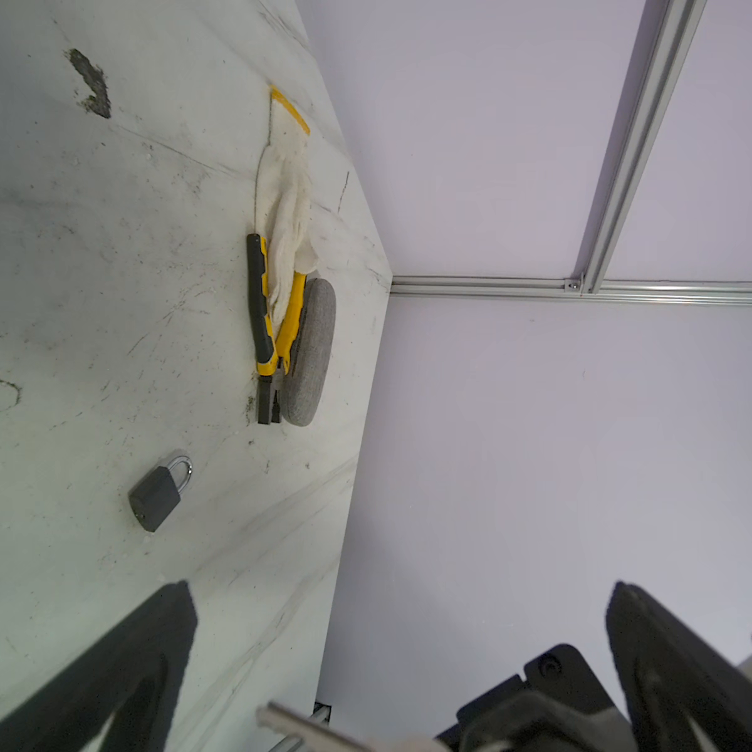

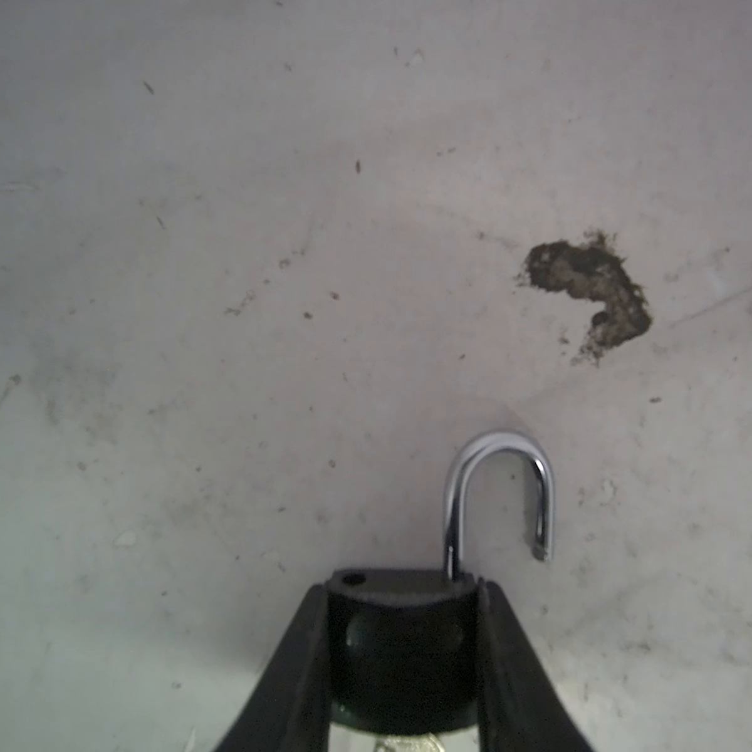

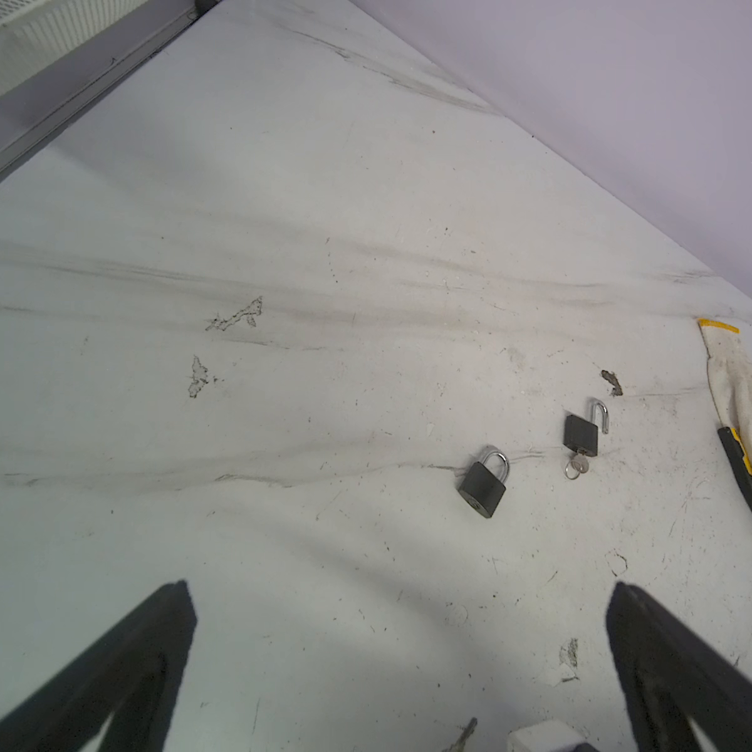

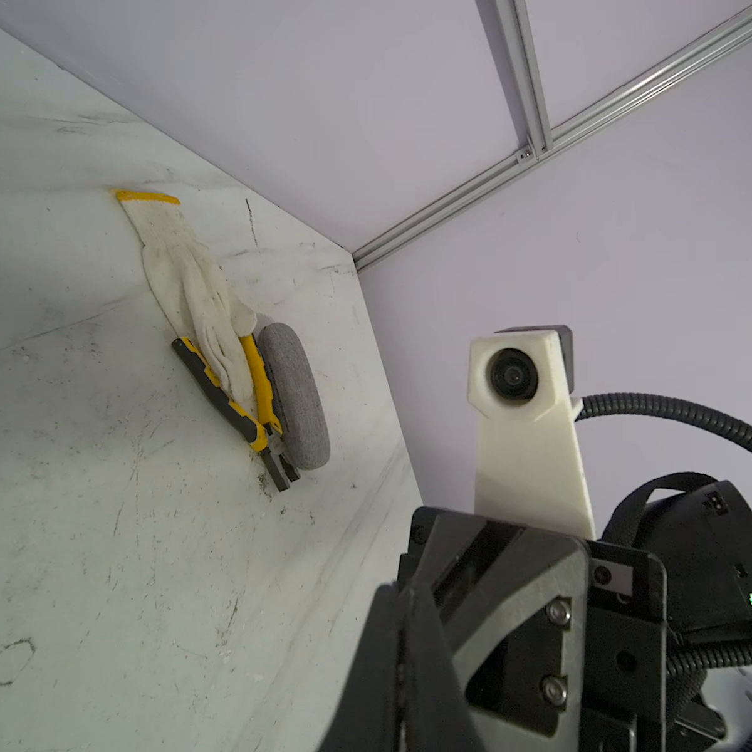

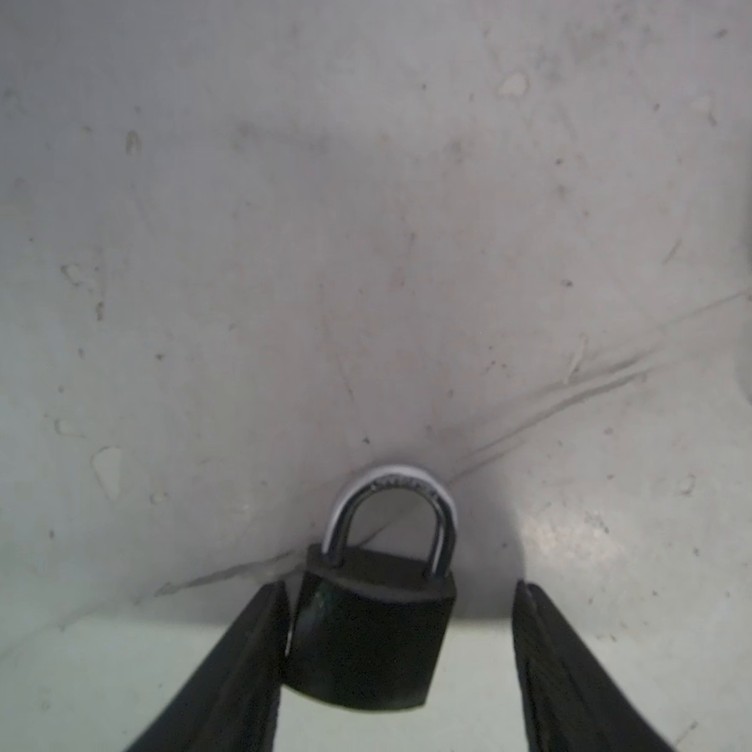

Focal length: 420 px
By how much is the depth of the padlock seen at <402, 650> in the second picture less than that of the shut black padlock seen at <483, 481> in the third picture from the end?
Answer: 25.4 centimetres
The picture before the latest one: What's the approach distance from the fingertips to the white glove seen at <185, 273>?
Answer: about 34.4 centimetres
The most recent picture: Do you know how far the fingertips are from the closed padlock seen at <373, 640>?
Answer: about 1.2 centimetres
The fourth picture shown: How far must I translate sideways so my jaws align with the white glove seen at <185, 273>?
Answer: left: 20.6 centimetres
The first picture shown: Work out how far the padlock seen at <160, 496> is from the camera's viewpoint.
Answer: about 29.6 centimetres
